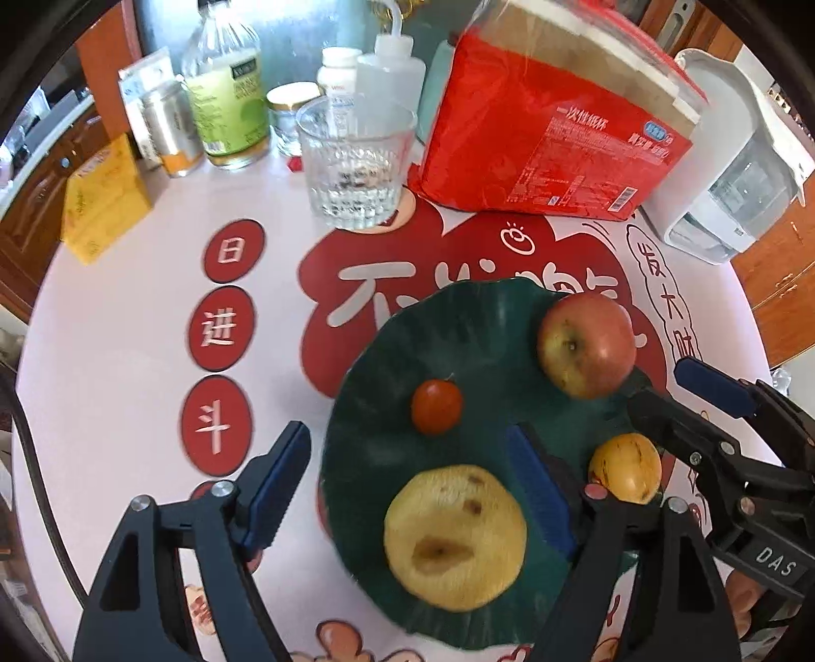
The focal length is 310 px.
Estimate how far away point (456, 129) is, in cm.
17.6
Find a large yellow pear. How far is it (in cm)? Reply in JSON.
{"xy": [454, 535], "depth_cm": 10.9}
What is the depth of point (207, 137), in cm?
20.1
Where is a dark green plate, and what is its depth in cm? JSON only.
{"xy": [459, 347], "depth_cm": 18.7}
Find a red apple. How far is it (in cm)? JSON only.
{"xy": [586, 347], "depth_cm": 15.4}
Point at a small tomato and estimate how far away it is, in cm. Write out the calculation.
Position in the image: (436, 408)
Edges: (436, 379), (436, 435)
Apparent span = 435 − 379 = 56 px
Real span ≈ 3.0 cm
Depth = focal length × real span / apparent span = 310 × 3.0 / 56 = 16.6 cm
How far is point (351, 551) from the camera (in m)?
0.128
